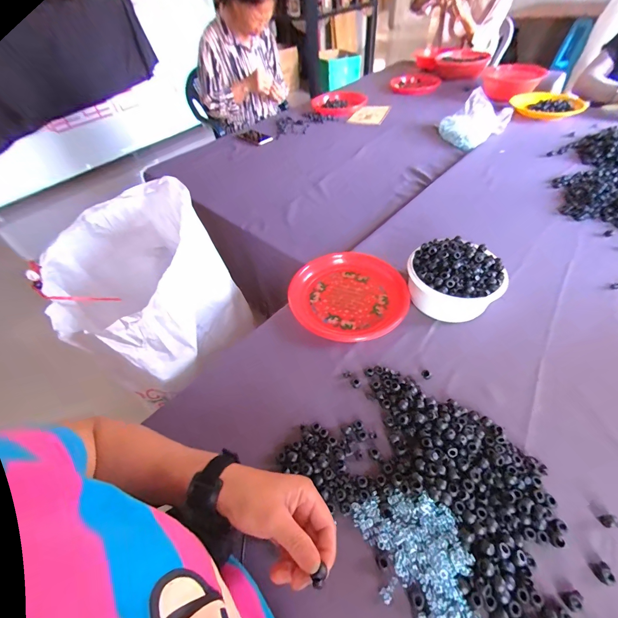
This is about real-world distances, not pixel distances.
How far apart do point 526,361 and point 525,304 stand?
0.133 metres

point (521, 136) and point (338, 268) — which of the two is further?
point (521, 136)

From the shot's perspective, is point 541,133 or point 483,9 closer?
point 541,133

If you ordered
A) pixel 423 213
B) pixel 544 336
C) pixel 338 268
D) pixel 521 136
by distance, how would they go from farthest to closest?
pixel 521 136
pixel 423 213
pixel 338 268
pixel 544 336

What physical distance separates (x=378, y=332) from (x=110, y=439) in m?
0.414

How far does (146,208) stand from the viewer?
1.932 feet

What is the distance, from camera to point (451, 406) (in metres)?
0.442

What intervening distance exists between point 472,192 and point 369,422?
716 mm

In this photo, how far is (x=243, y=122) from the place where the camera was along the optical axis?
1.503 meters

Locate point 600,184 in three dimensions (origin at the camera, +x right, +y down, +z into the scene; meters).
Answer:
(0.746, -0.319, 0.761)

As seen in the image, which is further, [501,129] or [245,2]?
[245,2]

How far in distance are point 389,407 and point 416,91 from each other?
5.526ft

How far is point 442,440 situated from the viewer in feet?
1.319

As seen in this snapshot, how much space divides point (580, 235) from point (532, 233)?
0.317 ft

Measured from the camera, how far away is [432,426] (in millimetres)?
417

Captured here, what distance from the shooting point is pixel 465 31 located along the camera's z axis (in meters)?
1.691

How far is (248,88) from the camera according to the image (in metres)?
1.367

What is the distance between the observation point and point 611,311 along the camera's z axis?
544 millimetres

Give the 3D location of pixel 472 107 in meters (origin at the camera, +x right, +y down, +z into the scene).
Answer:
(0.617, -0.758, 1.118)

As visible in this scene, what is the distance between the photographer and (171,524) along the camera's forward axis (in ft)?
0.856

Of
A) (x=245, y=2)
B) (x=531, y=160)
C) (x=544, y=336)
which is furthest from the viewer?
(x=245, y=2)

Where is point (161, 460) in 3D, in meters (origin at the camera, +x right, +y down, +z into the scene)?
(-0.169, 0.173, 0.340)

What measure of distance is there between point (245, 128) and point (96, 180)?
51.22 inches
